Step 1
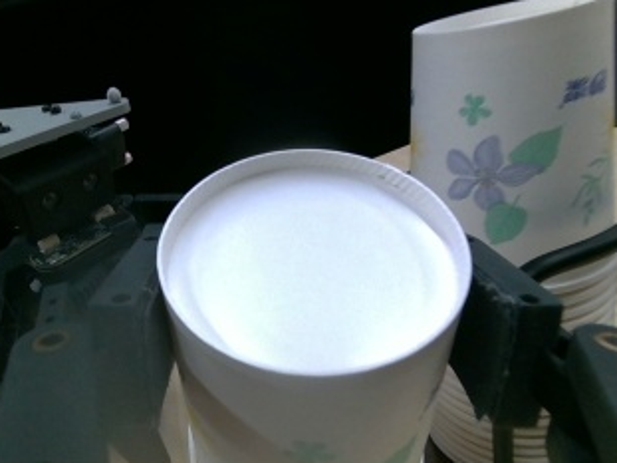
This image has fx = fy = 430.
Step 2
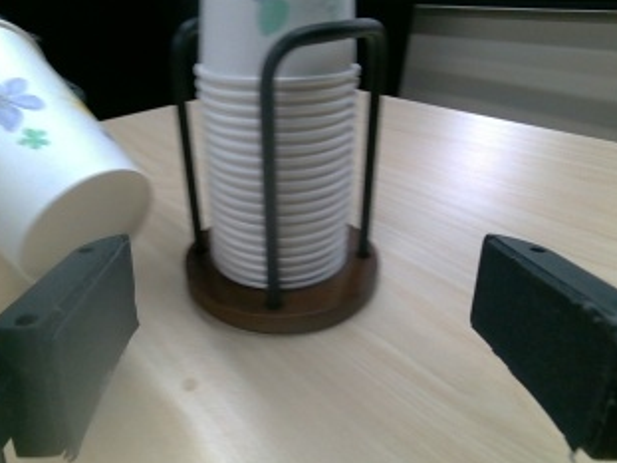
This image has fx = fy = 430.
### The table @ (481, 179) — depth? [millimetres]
356

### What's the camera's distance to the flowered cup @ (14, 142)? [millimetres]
127

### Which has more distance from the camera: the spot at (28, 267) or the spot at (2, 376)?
spot at (28, 267)

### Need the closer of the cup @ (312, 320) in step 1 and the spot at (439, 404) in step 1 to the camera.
cup @ (312, 320) in step 1

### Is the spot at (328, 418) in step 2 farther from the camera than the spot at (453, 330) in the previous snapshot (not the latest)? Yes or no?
yes

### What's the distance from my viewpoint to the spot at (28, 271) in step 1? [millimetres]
169

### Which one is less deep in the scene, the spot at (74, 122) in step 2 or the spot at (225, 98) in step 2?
spot at (74, 122) in step 2

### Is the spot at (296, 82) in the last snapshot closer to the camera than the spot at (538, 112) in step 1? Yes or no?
no

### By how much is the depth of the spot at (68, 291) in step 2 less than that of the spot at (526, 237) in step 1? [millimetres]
71

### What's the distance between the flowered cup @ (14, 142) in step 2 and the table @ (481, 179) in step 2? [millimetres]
324

